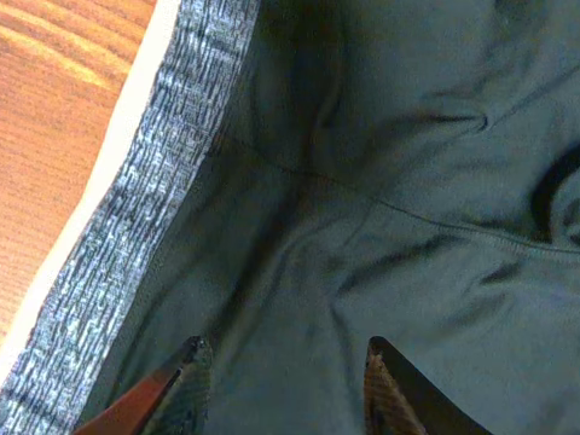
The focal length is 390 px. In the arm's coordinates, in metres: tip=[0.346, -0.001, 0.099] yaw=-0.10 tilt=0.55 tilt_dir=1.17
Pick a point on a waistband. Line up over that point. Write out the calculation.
Waistband: at (135, 206)
Where the gripper would land: (242, 296)
Offset right in the picture ≈ -0.054 m
Offset up in the picture ≈ 0.046 m
Picture right, in the arm's axes = (cos(yaw), sin(yaw)) = (cos(-0.10), sin(-0.10)) = (0.995, -0.100)
Picture up, in the arm's axes = (-sin(yaw), cos(yaw)) = (0.100, 0.995)
Move = offset right · picture right + offset up · picture up = -0.054 · (0.995, -0.100) + 0.046 · (0.100, 0.995) = (-0.049, 0.051) m
New position = tip + move = (0.346, -0.001) + (-0.049, 0.051) = (0.297, 0.050) m
Length of the move = √((-0.049)² + 0.051²) = 0.071 m
Lined up to begin with (within 0.02 m)? 0.071 ≥ 0.02, so no
